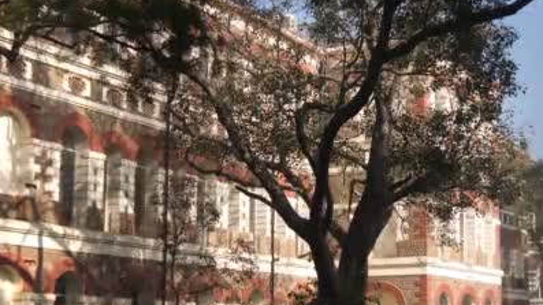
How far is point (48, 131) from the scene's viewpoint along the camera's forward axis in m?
29.5

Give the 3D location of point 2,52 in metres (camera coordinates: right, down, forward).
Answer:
(-5.30, -1.96, 21.66)

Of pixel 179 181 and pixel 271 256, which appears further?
pixel 271 256

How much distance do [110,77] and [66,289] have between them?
6.18 m

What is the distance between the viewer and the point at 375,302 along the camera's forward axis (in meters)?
33.7

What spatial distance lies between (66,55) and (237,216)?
10.5 m

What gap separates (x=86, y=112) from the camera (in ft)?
101

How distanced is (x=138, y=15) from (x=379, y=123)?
7984mm

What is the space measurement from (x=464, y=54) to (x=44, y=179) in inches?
490

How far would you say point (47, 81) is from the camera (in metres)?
29.5

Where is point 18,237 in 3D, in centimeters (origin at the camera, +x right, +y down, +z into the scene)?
(-651, 218, 2829)

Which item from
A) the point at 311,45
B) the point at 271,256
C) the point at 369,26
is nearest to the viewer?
the point at 369,26

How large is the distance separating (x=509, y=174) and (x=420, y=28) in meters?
8.37

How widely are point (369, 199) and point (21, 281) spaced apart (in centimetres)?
967

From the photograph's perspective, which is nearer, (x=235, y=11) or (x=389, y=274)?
(x=235, y=11)

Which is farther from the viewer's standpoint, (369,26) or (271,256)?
(271,256)

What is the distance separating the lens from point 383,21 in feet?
65.2

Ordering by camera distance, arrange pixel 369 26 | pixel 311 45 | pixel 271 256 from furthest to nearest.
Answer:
pixel 271 256
pixel 311 45
pixel 369 26

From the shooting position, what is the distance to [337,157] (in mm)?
29843

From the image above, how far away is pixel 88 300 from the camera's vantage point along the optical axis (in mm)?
30535

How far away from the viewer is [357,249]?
25520mm

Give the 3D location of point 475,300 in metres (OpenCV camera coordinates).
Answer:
(9.11, 6.60, 48.69)

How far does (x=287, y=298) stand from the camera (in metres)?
39.5
